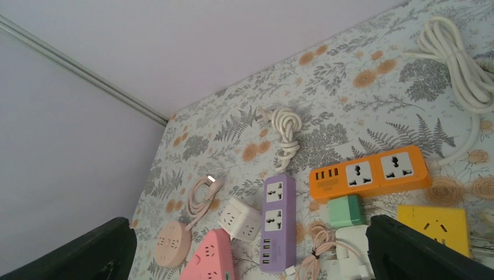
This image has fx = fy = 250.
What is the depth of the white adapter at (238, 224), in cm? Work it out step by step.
Actual size ≈ 6.2 cm
Endpoints: (231, 237), (249, 206)
Size in pixels = √((249 - 231)² + (237 - 206)²) = 36 px
Distance from the camera = focal length · actual size / size in pixels = 250 · 6.2 / 36 = 43.1 cm
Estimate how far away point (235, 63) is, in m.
0.70
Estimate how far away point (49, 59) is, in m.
0.76
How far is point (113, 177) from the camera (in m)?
0.83
